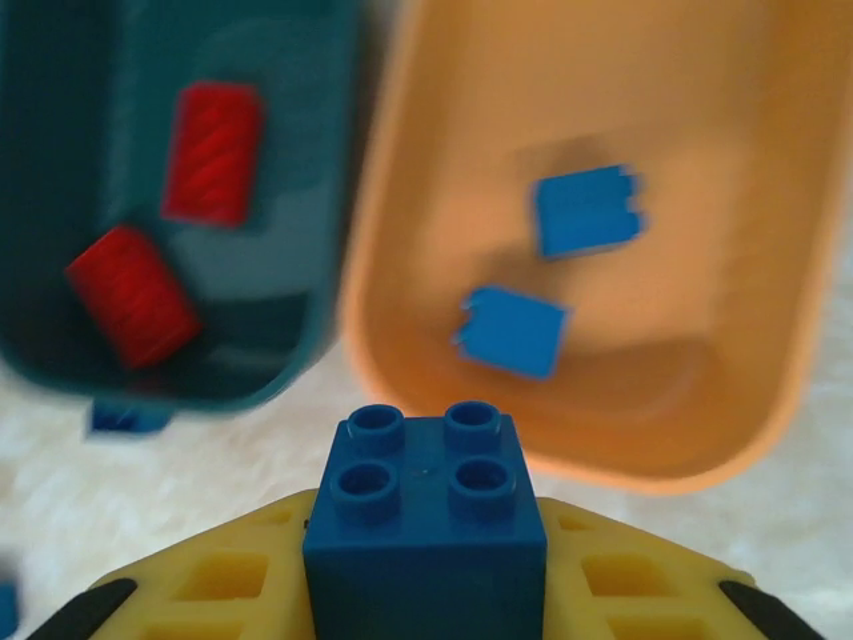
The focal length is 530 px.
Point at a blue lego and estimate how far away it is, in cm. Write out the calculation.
Position in the image: (424, 547)
Edge pixels: (309, 520), (540, 520)
Size in the image = 540 - 309 = 231 px
Physical size: about 3.0 cm
Distance from the camera = focal length * physical size / size in the image = 530 * 3.0 / 231 = 6.9 cm
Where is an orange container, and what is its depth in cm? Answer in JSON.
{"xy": [721, 99], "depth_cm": 23.9}
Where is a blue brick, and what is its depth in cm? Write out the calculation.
Position in the image: (584, 216)
Edge pixels: (535, 221), (630, 204)
Size in the image = sqrt((630 - 535)^2 + (221 - 204)^2) = 97 px
Physical size: about 3.9 cm
Distance from the camera = focal length * physical size / size in the image = 530 * 3.9 / 97 = 21.3 cm
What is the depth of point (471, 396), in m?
0.249
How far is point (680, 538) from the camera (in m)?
0.242
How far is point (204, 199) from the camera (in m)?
0.257
